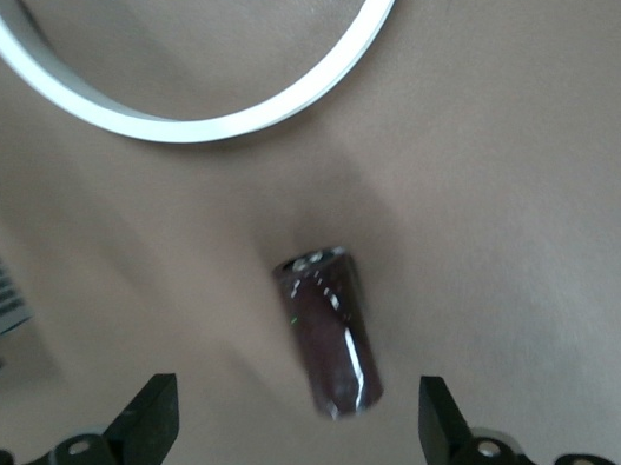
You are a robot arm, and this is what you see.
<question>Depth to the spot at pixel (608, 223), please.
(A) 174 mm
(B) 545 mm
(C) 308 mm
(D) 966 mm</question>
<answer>(A)</answer>
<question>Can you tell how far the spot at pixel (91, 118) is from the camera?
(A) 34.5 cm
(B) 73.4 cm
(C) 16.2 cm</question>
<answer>(C)</answer>
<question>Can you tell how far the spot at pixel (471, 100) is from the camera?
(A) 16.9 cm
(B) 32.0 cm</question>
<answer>(A)</answer>
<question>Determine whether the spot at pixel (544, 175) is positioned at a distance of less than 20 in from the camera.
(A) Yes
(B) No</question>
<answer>(A)</answer>
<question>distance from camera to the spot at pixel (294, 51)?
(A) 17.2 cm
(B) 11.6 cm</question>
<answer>(A)</answer>
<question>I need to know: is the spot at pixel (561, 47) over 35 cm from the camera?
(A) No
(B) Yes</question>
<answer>(A)</answer>
